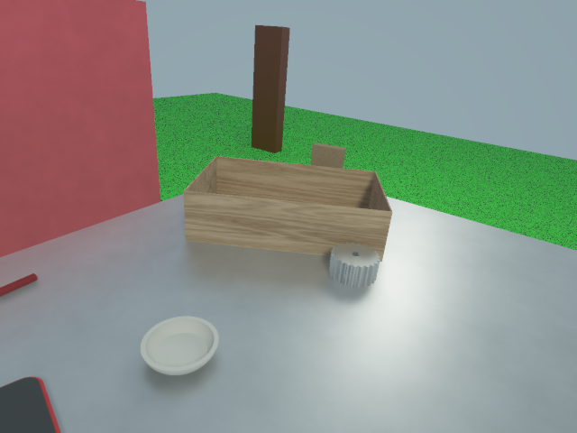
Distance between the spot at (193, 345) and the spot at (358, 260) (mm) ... 171 mm
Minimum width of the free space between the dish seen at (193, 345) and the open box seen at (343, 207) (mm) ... 134 mm
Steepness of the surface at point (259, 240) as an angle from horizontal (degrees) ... 90°
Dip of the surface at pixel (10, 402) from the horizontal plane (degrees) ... 0°
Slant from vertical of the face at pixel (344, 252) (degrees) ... 90°
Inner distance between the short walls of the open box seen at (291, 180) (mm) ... 215 mm
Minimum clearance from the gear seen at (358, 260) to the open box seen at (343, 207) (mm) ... 6 mm
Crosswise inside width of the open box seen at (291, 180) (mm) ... 131 mm
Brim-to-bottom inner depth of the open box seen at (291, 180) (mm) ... 58 mm
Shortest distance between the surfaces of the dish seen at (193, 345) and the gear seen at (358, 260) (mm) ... 135 mm
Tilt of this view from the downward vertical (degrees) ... 65°
